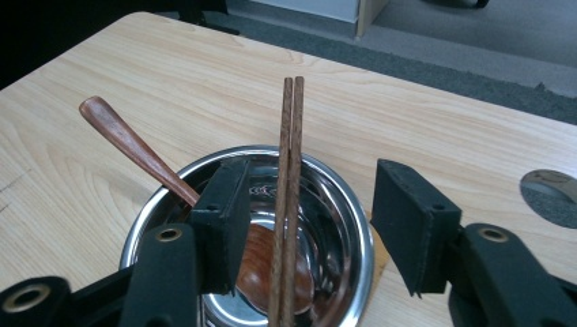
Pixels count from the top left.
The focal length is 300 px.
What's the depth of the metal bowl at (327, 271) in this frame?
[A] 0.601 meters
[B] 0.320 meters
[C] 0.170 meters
C

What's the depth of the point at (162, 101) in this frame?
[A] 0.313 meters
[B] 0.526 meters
A

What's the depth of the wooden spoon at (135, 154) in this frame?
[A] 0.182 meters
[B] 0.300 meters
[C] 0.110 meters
A

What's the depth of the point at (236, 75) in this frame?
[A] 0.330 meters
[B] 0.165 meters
A

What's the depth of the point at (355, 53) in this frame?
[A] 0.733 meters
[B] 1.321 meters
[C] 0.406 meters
B

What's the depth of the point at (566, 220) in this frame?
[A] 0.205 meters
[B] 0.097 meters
A

